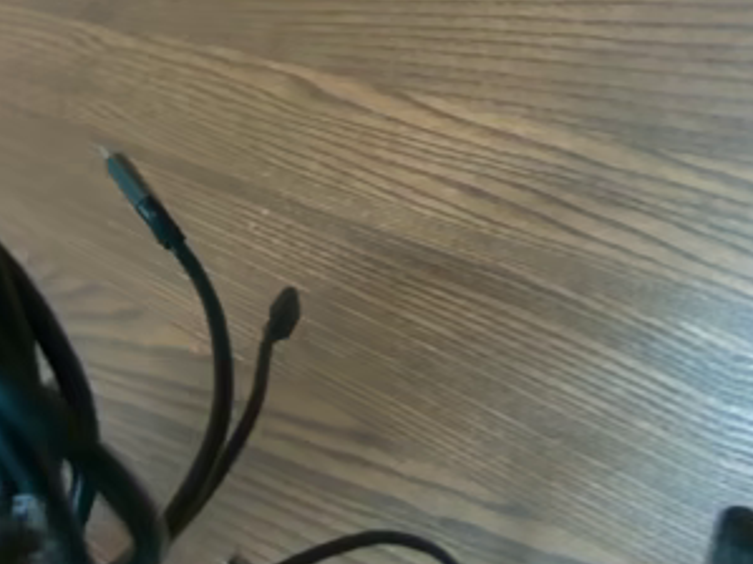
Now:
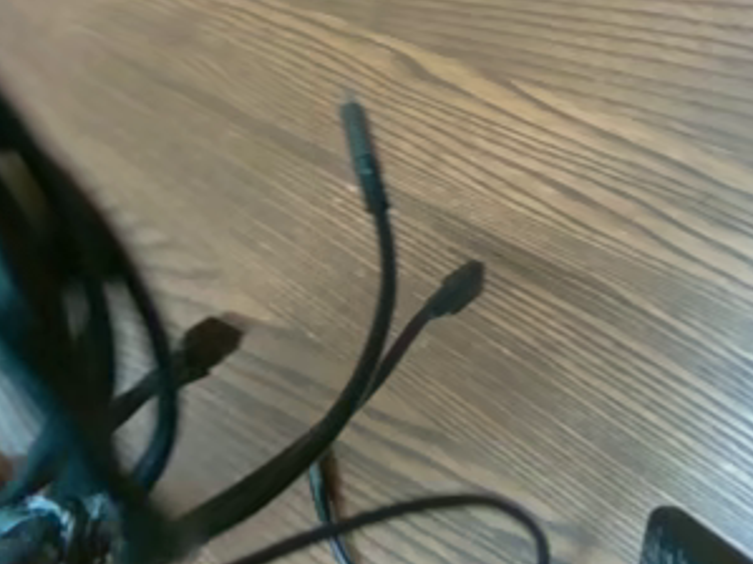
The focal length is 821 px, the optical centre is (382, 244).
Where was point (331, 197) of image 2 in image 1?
[246, 223]
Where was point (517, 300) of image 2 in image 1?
[435, 298]
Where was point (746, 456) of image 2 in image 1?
[658, 412]
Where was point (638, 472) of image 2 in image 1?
[564, 442]
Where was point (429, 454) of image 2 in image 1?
[366, 456]
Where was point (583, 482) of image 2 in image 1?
[514, 459]
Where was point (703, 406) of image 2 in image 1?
[614, 372]
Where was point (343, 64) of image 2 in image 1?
[243, 93]
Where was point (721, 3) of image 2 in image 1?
[587, 2]
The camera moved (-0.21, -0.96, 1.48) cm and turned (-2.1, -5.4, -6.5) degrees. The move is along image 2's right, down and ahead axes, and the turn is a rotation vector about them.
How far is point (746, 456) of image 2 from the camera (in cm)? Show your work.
Match in image 1: (658, 412)
Lens distortion: small
Without the rotation = (658, 412) rotated by (2.1, 5.4, 6.5) degrees = (724, 422)
Parallax in y = 422 - 456 = -34 px
Pixels from centre = 422 - 244 = 178 px
Depth = (focal length * move down - pixels from centre * move ahead) / parallax = (821 * (-0.96) - 178 * 1.48) / (-34) = (-788.16 - 263.44) / (-34) = -1051.6 / (-34) = 30.9 cm
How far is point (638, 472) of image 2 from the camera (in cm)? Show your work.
Match in image 1: (564, 442)
Lens distortion: small
Without the rotation = (564, 442) rotated by (2.1, 5.4, 6.5) degrees = (622, 439)
Parallax in y = 439 - 472 = -33 px
Pixels from centre = 439 - 244 = 195 px
Depth = (focal length * move down - pixels from centre * move ahead) / parallax = (821 * (-0.96) - 195 * 1.48) / (-33) = (-788.16 - 288.6) / (-33) = -1076.76 / (-33) = 32.6 cm
